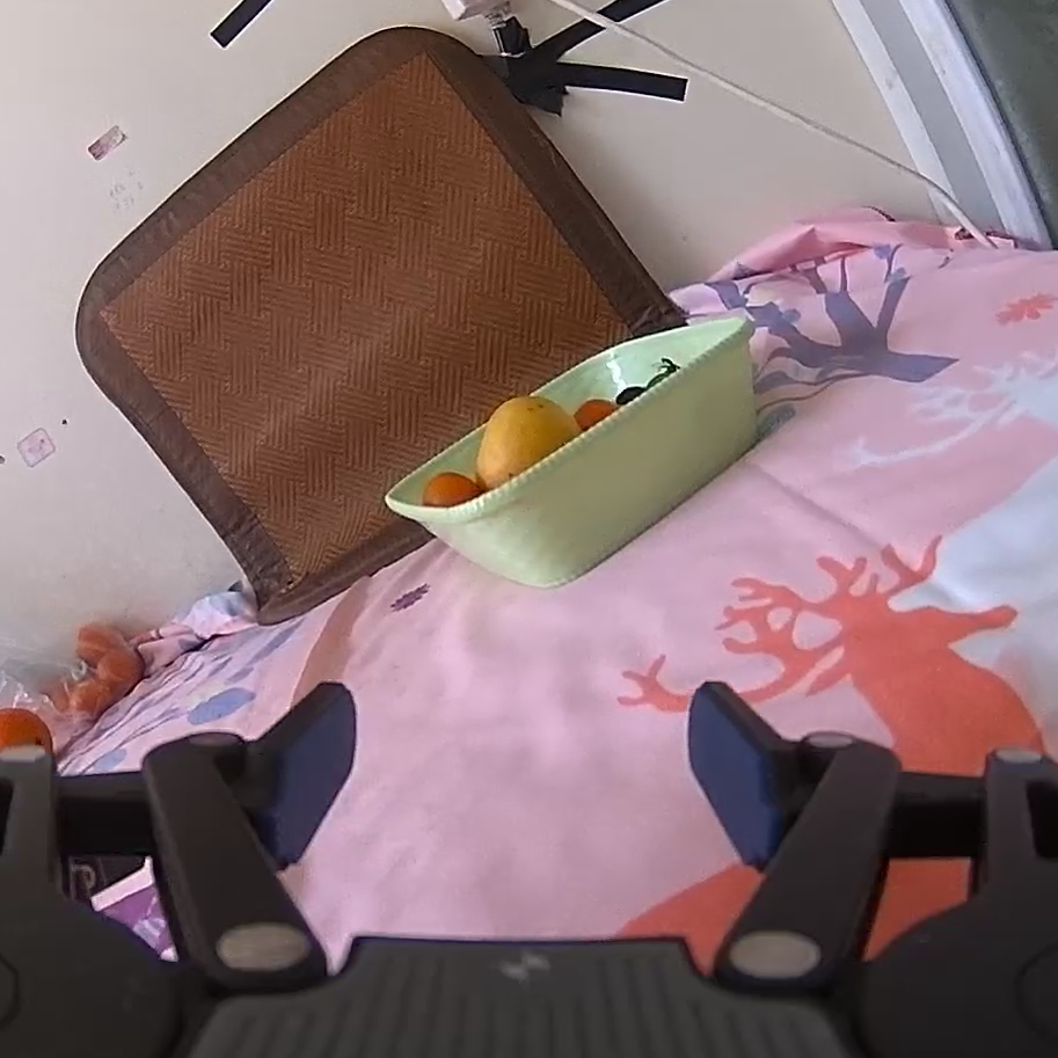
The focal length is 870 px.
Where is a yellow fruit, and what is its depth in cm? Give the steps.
Position in the image: (527, 429)
Edge pixels: (476, 461), (560, 407)
Apparent span = √((560 − 476)² + (461 − 407)²) = 100 px
Actual span ≈ 4.9 cm
Depth = focal length × actual span / apparent span = 870 × 4.9 / 100 = 42.6 cm
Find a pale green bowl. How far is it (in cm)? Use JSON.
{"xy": [611, 481], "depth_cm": 36.0}
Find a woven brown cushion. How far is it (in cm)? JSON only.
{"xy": [393, 256], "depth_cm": 61.3}
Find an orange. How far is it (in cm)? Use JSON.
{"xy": [6, 727], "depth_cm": 55.1}
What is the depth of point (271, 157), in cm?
59.2
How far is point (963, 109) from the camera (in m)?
0.52
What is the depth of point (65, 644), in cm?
71.5
